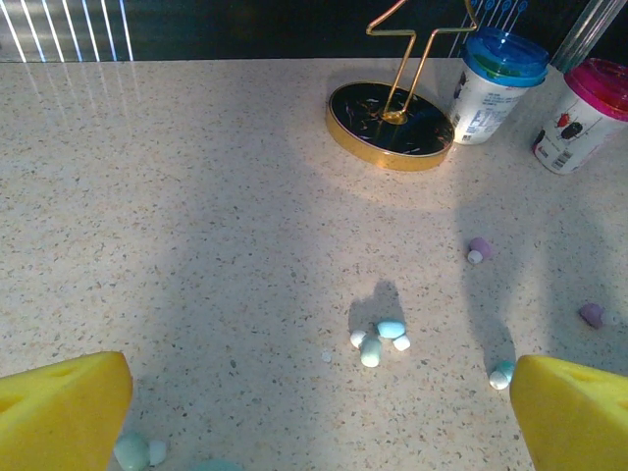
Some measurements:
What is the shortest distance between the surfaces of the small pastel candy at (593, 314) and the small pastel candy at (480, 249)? 9 cm
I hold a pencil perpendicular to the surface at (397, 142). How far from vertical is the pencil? 1 degree
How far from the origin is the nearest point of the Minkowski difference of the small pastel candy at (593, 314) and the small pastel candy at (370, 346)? 20 cm
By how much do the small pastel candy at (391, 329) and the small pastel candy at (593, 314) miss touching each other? 18 cm
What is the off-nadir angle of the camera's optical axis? 41 degrees
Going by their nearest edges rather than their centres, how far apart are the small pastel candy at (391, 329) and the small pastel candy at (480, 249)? 11 cm
